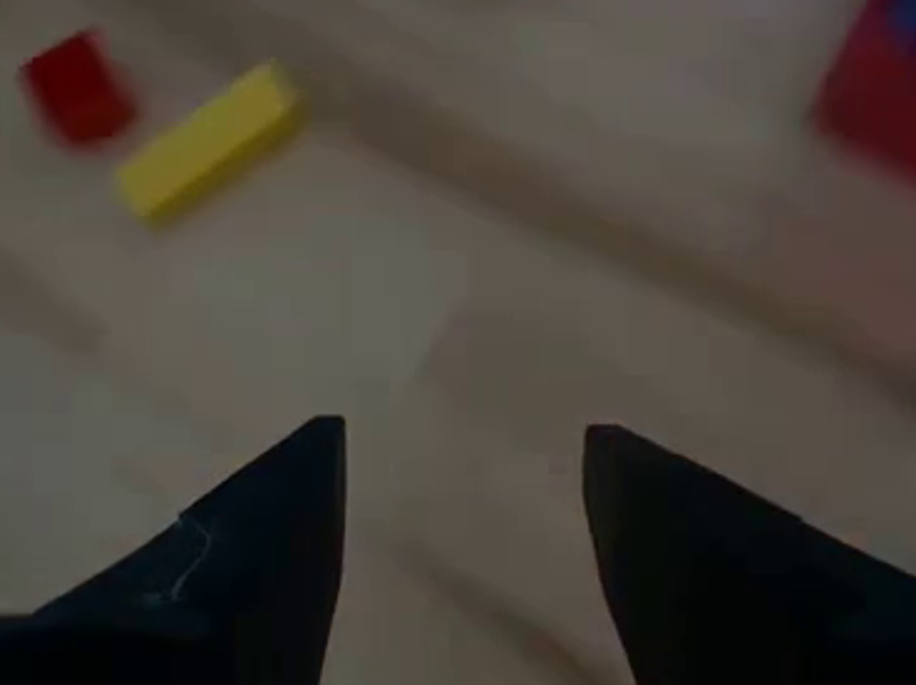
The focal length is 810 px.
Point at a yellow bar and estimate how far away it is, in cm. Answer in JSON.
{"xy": [244, 122], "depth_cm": 30.6}
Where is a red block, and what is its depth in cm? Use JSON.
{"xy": [83, 95], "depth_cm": 30.8}
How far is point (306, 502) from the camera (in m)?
0.08
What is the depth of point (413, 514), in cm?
27.4
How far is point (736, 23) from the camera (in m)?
0.31
